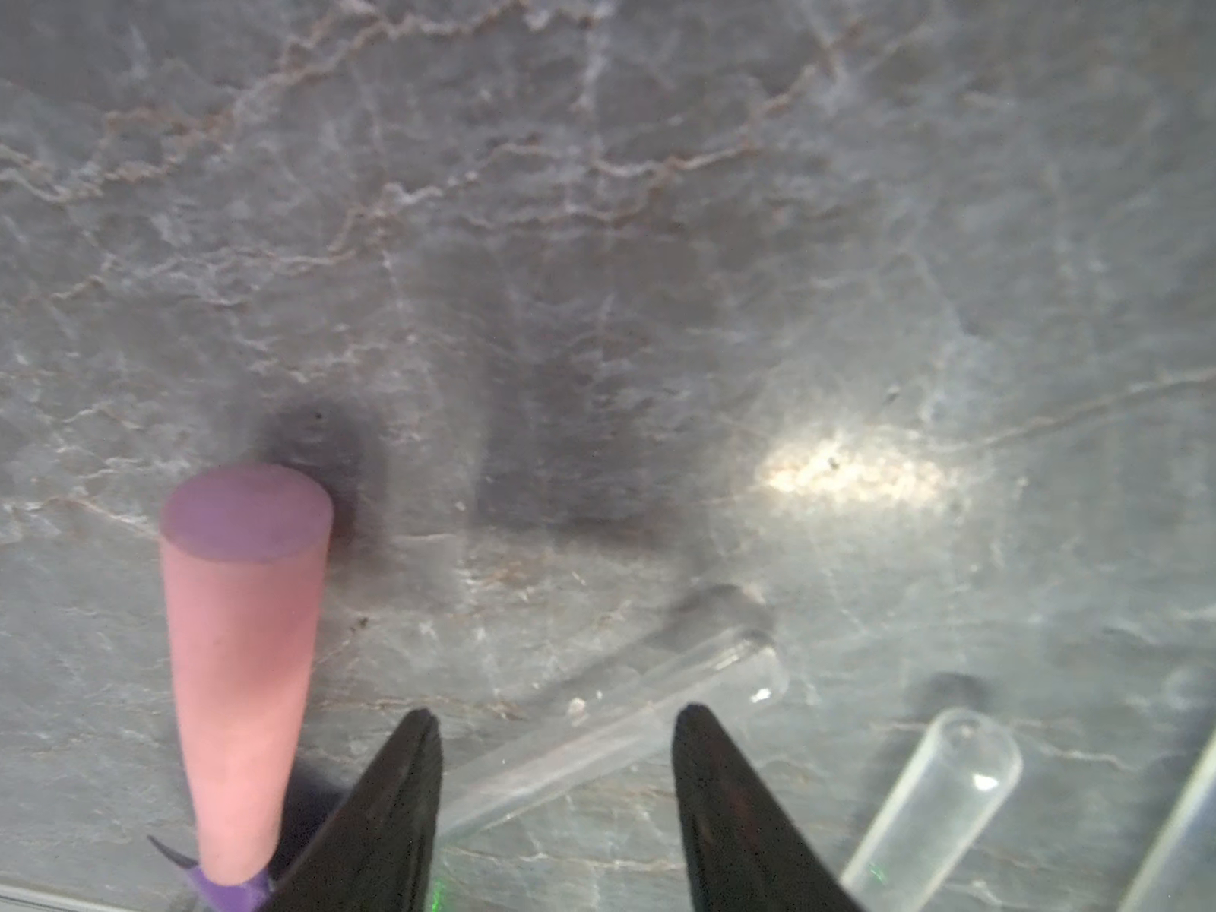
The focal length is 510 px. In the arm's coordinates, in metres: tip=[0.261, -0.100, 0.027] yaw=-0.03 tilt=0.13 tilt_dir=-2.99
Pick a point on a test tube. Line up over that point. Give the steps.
Test tube: pixel (959, 780)
Spot straight below the gripper: (557, 659)
Offset right in the picture ≈ 0.084 m
Offset up in the picture ≈ -0.017 m
Picture right, in the arm's axes = (cos(yaw), sin(yaw)) = (cos(-0.03), sin(-0.03)) = (1.000, -0.030)
Picture up, in the arm's axes = (-sin(yaw), cos(yaw)) = (0.030, 1.000)
Move = offset right × picture right + offset up × picture up = 0.084 × (1.000, -0.030) + (-0.017) × (0.030, 1.000) = (0.083, -0.020) m
Target = tip + move = (0.261, -0.100) + (0.083, -0.020) = (0.344, -0.120) m
Length of the move = √(0.083² + (-0.020)²) = 0.085 m
Lined up to begin with (within 0.02 m)? 0.085 ≥ 0.02, so no
